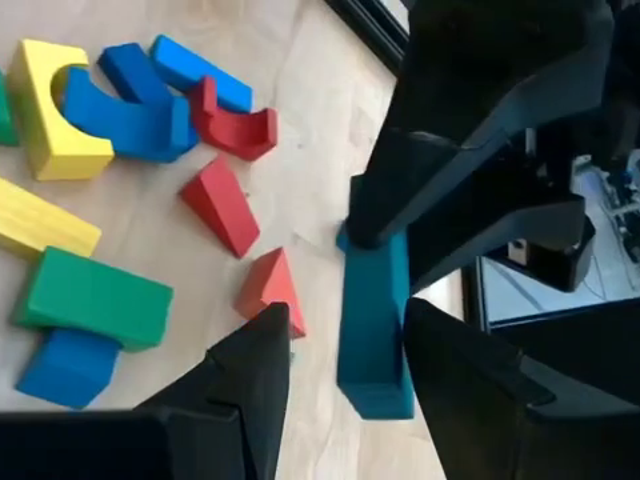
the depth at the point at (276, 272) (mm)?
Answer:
268 mm.
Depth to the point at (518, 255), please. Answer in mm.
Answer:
206 mm.
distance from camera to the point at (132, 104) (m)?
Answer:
0.236 m.
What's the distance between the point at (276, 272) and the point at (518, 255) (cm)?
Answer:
13.6 cm.
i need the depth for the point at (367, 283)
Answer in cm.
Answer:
11.5 cm.
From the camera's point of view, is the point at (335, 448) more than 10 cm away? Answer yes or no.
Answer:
Yes.
